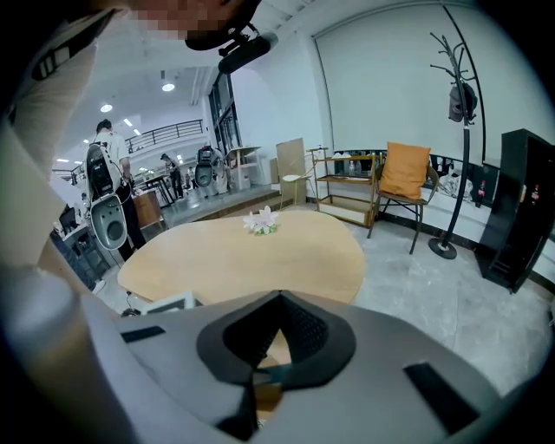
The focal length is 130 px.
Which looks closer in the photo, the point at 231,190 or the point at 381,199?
the point at 381,199

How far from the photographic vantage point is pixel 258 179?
2.65 m

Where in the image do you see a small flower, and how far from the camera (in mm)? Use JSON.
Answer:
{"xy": [262, 222], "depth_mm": 449}

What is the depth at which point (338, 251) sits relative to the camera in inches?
12.59

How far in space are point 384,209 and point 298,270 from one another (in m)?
1.40

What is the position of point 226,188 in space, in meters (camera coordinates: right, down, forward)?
(-1.117, -0.801, 2.593)

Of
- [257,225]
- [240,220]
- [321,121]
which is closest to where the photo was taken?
[257,225]

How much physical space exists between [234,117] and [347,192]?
13.562 ft

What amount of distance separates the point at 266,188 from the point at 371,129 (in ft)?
6.34

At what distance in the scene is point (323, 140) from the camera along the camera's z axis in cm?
145.7

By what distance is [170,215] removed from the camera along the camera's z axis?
1.81 metres

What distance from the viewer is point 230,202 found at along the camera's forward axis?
2.04 metres

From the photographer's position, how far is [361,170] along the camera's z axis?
1.47 m

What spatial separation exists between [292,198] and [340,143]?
1.08 meters

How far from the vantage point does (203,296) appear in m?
0.25

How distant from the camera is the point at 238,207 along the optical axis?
6.345 feet

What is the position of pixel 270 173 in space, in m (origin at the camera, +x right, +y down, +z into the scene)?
(-0.175, -1.039, 2.472)

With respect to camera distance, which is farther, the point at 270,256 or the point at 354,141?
the point at 354,141
